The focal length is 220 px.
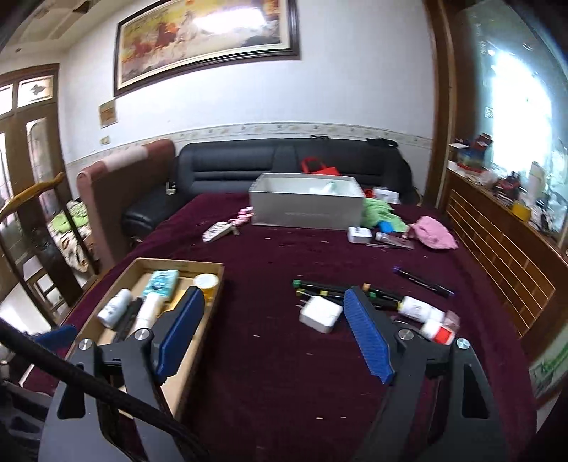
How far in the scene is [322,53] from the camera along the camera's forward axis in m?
1.216

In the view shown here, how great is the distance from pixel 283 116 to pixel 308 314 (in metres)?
1.603

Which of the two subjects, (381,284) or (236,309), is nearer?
(236,309)

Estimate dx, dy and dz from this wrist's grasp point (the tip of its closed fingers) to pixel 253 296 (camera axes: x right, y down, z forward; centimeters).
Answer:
(-3.5, 7.2, 23.8)

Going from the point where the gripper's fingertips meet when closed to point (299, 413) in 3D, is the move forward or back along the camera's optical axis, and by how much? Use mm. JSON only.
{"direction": "forward", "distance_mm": 62}

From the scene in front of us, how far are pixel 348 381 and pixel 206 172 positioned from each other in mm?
1598

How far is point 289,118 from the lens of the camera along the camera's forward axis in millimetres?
1533

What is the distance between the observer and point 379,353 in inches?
2.69

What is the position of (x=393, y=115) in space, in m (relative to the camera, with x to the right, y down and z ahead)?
(0.960, -0.942, 1.369)

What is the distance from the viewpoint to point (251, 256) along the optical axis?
18.33 inches

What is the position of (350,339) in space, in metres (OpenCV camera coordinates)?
(0.115, 0.156, 0.282)

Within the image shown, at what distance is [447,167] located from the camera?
3.471ft

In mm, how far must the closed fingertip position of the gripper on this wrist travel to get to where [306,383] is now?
186

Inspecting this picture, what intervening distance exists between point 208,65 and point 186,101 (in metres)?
0.371

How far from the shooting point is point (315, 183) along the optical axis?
2.197 ft

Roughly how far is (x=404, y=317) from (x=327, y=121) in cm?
158.3

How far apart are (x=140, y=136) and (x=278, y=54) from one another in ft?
4.873

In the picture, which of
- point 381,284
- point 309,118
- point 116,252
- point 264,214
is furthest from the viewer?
point 309,118

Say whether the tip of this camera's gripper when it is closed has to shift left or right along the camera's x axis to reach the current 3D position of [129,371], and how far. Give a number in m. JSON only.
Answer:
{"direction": "left", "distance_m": 0.051}

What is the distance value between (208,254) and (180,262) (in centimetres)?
9.1

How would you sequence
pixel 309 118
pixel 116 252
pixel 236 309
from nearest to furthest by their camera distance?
1. pixel 236 309
2. pixel 116 252
3. pixel 309 118

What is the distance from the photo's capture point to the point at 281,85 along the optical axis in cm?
140.7

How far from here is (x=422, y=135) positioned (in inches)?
54.55

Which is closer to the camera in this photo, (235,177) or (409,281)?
(409,281)

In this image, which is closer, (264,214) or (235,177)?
(264,214)

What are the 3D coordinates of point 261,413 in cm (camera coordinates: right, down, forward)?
(-1.4, 21.0, 19.2)

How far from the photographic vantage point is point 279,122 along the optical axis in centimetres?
156.2
